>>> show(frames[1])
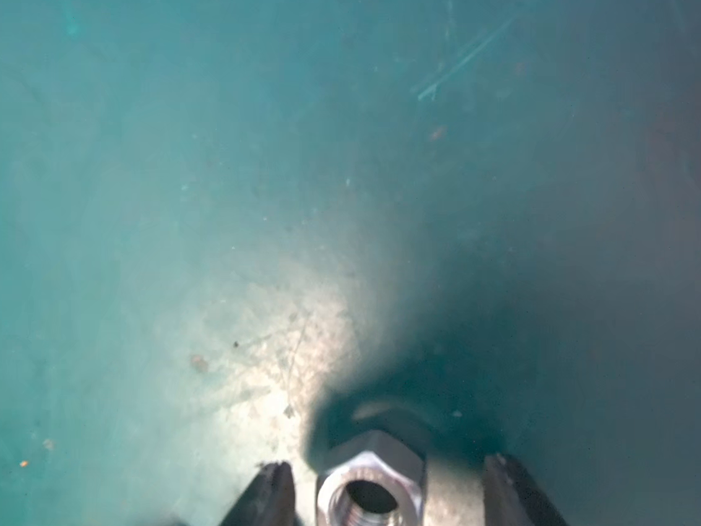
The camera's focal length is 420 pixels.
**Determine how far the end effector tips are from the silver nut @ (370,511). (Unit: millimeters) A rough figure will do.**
I estimate 7 millimetres.

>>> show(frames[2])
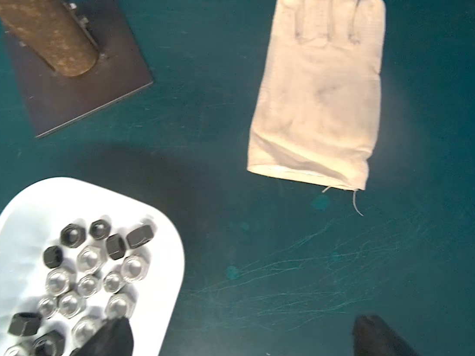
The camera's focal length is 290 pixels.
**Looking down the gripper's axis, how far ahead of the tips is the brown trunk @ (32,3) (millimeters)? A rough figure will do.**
220 millimetres or so.

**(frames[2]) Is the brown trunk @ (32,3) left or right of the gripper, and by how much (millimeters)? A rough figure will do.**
Roughly 178 millimetres left for the brown trunk @ (32,3).

